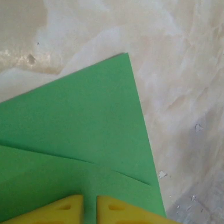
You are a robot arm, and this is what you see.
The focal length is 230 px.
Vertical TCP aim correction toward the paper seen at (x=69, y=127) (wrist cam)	up
